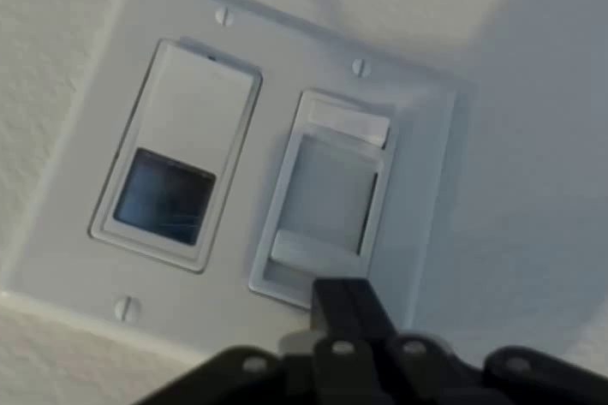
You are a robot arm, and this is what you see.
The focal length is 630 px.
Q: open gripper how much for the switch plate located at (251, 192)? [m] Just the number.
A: 0.113
